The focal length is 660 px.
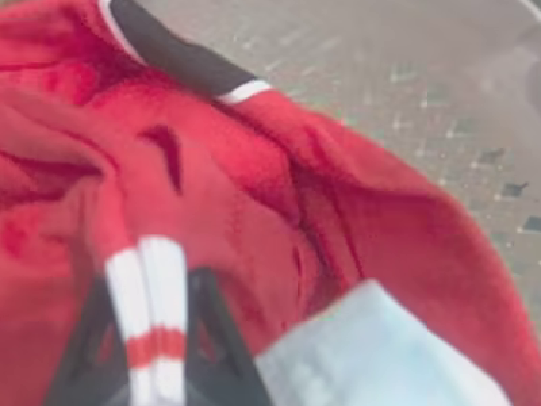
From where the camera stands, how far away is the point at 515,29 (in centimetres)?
17.9

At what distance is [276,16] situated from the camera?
0.676 feet

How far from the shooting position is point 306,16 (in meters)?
0.204

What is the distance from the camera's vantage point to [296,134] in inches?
5.55

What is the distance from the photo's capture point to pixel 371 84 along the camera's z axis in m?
0.215

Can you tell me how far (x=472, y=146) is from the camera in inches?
8.12

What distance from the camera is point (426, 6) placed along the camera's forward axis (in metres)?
0.190

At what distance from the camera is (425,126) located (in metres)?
0.213
